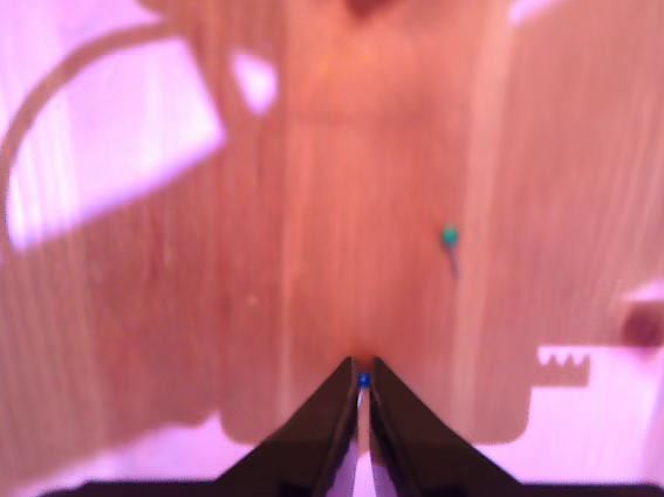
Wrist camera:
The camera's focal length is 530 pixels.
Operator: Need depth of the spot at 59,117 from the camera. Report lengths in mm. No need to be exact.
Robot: roughly 116 mm
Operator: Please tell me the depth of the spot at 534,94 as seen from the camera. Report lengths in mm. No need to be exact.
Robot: roughly 112 mm
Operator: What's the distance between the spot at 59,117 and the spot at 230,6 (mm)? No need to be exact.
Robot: roughly 43 mm
